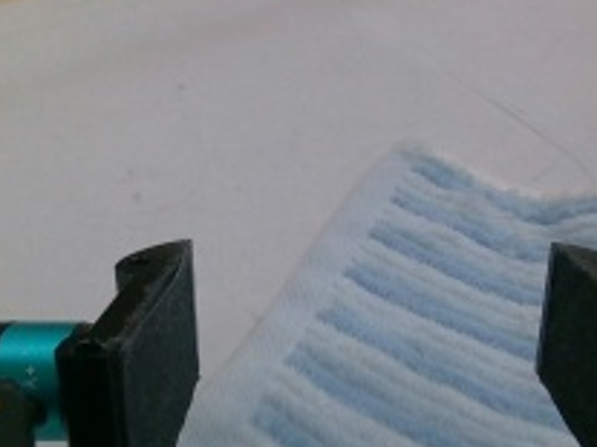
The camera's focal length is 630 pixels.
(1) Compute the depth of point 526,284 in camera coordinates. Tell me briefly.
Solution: From the lens, point 526,284 is about 195 millimeters away.
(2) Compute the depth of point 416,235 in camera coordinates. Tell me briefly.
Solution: From the lens, point 416,235 is about 205 millimeters away.
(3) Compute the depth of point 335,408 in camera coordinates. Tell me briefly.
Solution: From the lens, point 335,408 is about 158 millimeters away.
